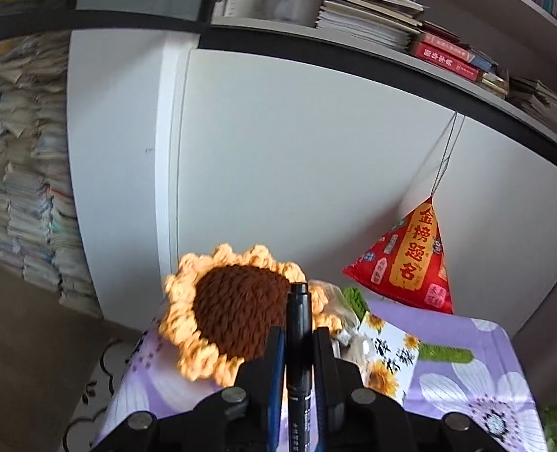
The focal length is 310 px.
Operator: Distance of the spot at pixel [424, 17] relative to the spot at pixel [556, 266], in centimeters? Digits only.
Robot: 78.4
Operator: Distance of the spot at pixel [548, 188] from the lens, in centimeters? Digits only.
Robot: 49.6
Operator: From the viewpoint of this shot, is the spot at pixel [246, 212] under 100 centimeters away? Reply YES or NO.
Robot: YES.
